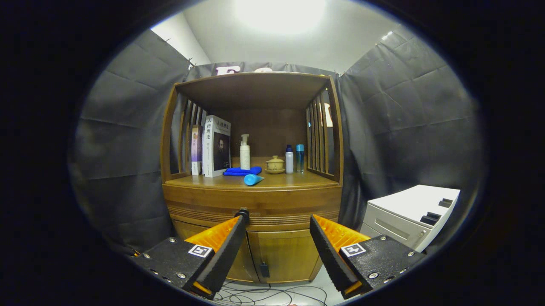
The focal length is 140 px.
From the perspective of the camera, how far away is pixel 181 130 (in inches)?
17.12

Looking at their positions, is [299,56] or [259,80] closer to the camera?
[259,80]

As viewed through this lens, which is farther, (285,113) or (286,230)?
(285,113)

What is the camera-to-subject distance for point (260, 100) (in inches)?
23.03

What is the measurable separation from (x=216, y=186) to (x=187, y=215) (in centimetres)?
15.9

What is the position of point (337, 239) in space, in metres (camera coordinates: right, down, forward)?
(0.050, 0.076, 0.087)

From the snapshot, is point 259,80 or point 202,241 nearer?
point 202,241

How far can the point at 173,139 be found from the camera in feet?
3.070

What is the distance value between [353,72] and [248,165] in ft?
5.219

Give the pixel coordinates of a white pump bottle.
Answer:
(245, 153)

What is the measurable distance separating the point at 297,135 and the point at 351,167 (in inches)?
31.32

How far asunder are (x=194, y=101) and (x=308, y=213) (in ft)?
2.206

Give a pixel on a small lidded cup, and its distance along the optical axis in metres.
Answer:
(275,164), 0.585 metres

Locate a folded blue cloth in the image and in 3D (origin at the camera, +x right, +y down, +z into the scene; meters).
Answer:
[242, 171], at (-0.136, 0.060, 0.547)

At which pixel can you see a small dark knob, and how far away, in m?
(243, 211), 0.326 m

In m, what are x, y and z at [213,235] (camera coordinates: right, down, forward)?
(-0.055, 0.078, 0.097)

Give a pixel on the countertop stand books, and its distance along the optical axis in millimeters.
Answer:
(215,146), 512 millimeters

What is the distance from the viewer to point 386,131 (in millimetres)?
827

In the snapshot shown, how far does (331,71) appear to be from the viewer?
1471 mm

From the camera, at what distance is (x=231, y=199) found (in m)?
0.337

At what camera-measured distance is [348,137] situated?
4.081 feet

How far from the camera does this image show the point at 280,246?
1.118 feet

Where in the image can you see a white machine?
(411,212)
